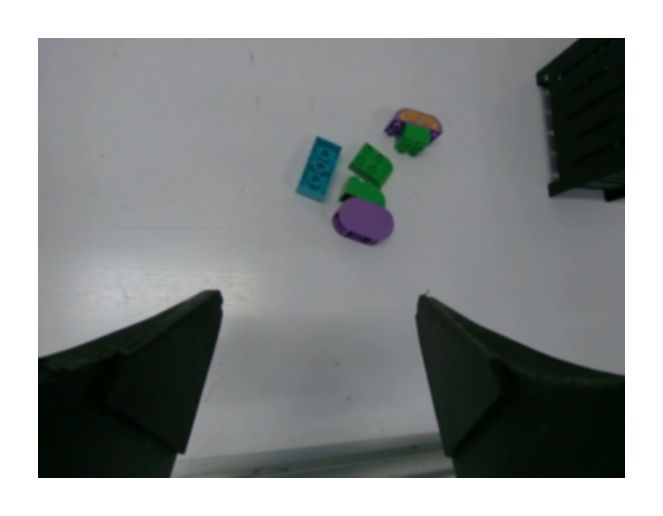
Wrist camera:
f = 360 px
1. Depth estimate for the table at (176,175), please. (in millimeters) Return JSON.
{"result_mm": 373}
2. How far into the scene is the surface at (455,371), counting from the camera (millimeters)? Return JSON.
{"result_mm": 101}
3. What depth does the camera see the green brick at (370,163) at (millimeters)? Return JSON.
{"result_mm": 409}
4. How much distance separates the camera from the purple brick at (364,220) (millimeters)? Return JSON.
{"result_mm": 384}
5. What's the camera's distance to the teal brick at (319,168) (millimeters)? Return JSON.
{"result_mm": 402}
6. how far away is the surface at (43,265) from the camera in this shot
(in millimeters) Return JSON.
{"result_mm": 332}
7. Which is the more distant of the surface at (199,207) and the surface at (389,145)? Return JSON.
{"result": "surface at (389,145)"}
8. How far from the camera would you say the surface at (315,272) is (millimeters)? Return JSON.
{"result_mm": 394}
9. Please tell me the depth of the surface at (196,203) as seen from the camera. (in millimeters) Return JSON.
{"result_mm": 374}
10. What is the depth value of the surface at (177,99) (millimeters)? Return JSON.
{"result_mm": 384}
